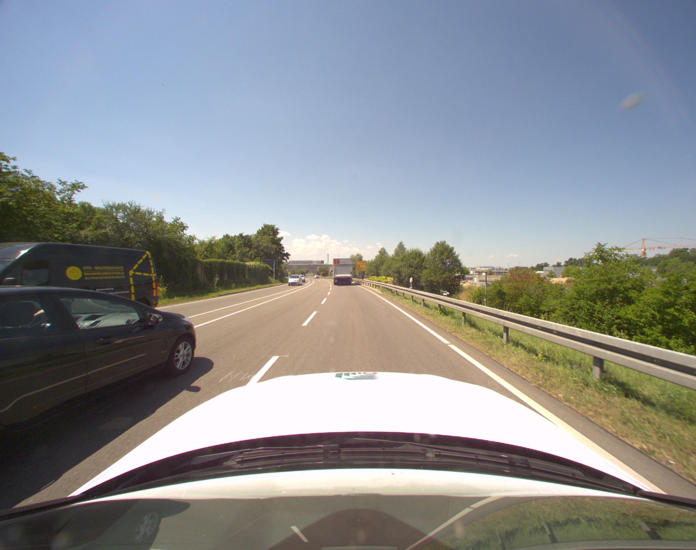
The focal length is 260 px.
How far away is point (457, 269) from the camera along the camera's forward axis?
119 ft

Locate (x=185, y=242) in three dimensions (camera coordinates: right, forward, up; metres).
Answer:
(-14.54, 22.60, 2.65)

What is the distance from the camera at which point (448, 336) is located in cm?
621

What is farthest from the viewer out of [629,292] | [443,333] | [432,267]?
[432,267]

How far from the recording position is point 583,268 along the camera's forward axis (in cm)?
1685

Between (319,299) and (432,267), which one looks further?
(432,267)

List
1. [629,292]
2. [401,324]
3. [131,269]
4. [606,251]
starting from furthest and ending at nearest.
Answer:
[606,251] → [629,292] → [131,269] → [401,324]

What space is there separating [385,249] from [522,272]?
4779 centimetres

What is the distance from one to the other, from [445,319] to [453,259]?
102 feet

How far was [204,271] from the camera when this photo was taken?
24.5 m

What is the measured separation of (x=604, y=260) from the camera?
1518 cm

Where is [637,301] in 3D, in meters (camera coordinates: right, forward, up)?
(13.48, 12.34, -1.31)

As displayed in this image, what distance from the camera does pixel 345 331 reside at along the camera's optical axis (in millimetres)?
6906

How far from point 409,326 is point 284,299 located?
10.5m

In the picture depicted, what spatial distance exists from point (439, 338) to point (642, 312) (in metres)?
12.7

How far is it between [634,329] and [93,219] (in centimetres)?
3002

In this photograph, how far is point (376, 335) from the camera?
20.7 ft

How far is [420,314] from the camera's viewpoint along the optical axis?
31.1ft

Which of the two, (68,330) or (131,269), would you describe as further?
(131,269)

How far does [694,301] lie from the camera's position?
1000 centimetres

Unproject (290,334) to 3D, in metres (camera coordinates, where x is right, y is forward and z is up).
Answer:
(-1.59, 6.60, -1.53)

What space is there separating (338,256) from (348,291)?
1265 centimetres

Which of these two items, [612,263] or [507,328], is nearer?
[507,328]
